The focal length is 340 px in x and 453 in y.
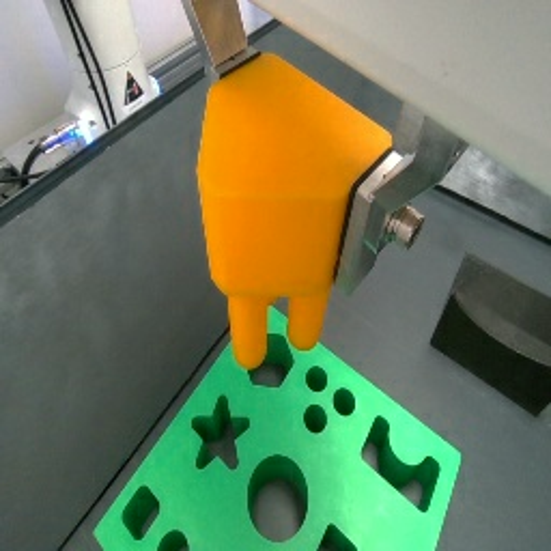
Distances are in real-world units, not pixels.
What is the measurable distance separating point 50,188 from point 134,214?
9.4cm

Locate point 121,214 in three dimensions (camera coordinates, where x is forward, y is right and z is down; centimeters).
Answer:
(36.3, -15.9, -5.2)

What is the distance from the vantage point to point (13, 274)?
30.4 cm

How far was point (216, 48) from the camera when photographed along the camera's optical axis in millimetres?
134

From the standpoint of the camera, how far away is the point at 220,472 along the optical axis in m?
0.30

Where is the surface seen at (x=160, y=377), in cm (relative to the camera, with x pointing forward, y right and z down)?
(37.7, -12.2, 8.4)

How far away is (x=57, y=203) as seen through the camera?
32.9cm

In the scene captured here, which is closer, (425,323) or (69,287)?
(69,287)

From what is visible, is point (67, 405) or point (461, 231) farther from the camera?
point (461, 231)

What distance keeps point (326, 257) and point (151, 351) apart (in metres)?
0.30

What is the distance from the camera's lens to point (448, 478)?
0.952ft

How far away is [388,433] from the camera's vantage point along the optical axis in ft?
1.03

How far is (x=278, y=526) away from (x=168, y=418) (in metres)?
0.15

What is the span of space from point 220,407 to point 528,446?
32.2cm

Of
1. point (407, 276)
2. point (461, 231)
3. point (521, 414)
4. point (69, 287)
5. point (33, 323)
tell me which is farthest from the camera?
point (461, 231)

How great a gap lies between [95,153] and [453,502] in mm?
471

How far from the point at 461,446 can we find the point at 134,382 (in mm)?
350

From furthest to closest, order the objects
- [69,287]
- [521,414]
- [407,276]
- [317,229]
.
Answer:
1. [407,276]
2. [521,414]
3. [69,287]
4. [317,229]

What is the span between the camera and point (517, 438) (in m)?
0.35

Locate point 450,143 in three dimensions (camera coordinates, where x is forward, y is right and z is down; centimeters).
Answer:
(8.8, 4.8, -2.7)

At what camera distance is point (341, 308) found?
17.48 inches

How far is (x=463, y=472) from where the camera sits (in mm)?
339

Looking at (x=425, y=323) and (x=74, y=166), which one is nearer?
(x=74, y=166)
